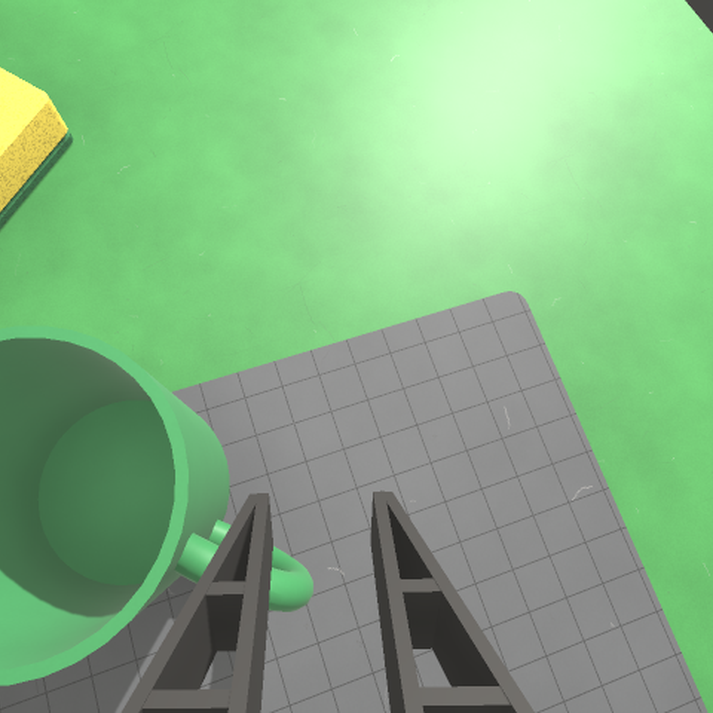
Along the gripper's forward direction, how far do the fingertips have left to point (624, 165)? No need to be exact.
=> 20 cm
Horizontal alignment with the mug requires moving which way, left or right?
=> Left
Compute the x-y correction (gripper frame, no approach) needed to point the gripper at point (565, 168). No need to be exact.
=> 13 cm to the right, 4 cm up
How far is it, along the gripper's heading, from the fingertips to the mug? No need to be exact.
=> 6 cm
